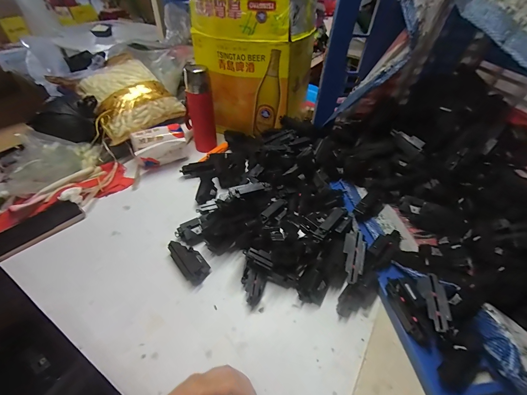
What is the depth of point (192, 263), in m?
0.480
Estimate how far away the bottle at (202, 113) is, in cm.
74.7
